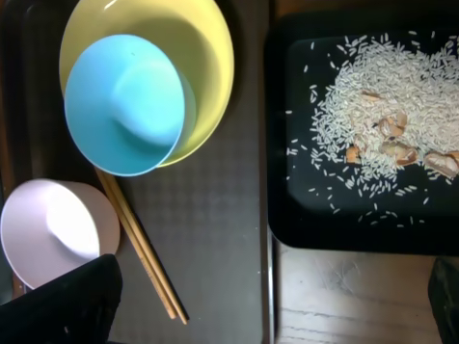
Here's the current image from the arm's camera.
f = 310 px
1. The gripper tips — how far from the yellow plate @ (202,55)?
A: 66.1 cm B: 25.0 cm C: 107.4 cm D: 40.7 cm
B
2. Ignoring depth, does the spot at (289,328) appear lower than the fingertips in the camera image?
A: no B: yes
B
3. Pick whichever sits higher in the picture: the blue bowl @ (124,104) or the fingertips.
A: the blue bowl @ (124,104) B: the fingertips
A
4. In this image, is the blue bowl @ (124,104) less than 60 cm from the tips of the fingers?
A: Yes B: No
A
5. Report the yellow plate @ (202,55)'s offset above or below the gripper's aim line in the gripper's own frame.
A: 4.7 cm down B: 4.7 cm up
B
